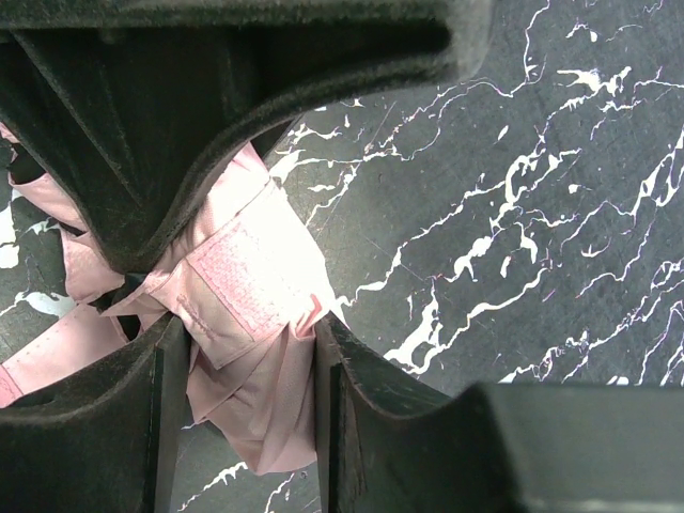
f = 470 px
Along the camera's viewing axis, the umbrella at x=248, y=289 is 122mm out.
